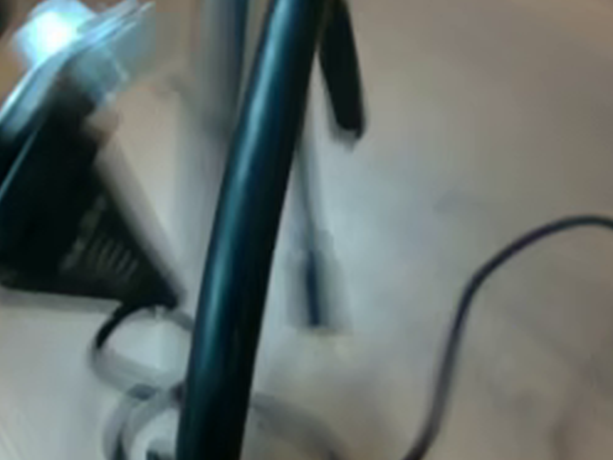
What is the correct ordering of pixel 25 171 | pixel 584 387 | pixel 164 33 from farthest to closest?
pixel 164 33 > pixel 584 387 > pixel 25 171

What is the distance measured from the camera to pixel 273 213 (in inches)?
3.18

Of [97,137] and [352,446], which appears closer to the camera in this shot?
[97,137]

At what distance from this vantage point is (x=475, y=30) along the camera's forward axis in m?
0.60

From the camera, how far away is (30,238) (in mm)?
290

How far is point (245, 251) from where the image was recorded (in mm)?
79

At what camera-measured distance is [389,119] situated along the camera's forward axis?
1.886 ft

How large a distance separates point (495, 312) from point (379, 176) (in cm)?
12.2

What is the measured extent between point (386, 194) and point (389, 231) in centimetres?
2.9

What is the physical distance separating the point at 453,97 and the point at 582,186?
0.352 feet

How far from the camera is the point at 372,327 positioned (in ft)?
1.63

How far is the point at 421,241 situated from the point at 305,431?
14.0 cm

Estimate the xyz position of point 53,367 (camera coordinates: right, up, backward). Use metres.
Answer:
(-0.171, -0.093, -0.525)

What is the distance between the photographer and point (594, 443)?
44.3 cm

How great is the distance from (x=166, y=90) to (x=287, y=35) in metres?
0.57

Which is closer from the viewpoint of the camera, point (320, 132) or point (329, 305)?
point (329, 305)

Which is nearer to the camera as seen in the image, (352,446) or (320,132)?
(352,446)

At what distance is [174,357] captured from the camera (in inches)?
20.13

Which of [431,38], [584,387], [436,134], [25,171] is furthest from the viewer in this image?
[431,38]

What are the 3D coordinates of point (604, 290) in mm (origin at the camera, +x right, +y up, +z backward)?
(166, -34, -484)

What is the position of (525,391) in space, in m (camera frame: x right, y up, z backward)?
(0.117, -0.089, -0.463)

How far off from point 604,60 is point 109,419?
0.40 metres

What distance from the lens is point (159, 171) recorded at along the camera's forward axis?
59.3 cm
